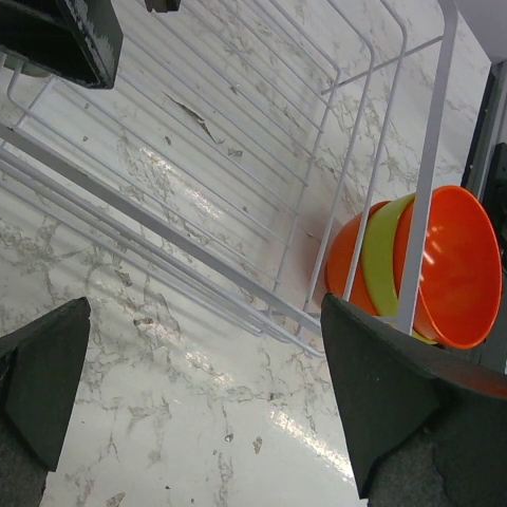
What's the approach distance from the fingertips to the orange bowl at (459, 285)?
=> Approx. 10.2cm.
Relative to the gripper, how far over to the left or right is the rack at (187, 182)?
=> 1.3cm to the left.
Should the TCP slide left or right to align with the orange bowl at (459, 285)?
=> Should be right.
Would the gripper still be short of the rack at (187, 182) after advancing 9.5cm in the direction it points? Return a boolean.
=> true
